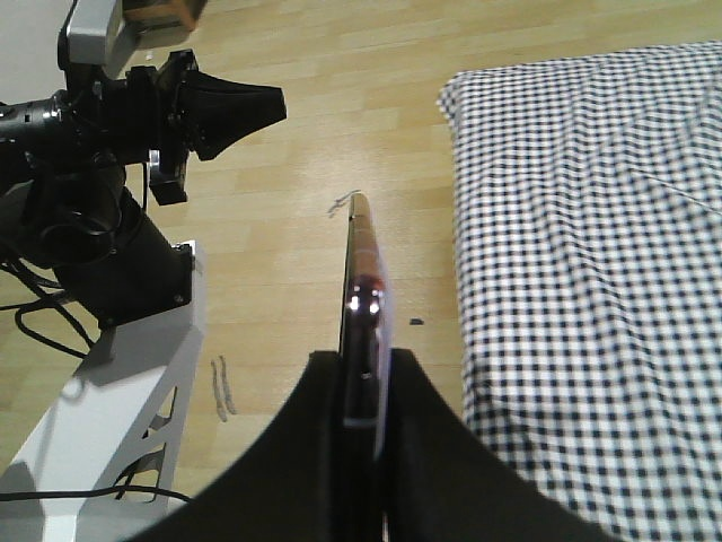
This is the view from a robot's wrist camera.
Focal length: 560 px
(1) does the spot at (x=24, y=403) sit further than 900 millimetres away from the lens
Write 1 for yes and 0 for no.
Solution: 1
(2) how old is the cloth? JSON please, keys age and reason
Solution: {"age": null, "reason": "can't tell the cloth's age from a photo"}
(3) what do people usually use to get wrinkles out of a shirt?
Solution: An iron or a steamer
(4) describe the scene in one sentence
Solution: A black-and-white checkered cloth lies on a light wood surface, with black robotic hardware and cables on the left and a dark gripper part in the foreground.
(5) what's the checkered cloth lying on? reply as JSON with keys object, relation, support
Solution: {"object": "checkered cloth", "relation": "on", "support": "light wood surface"}
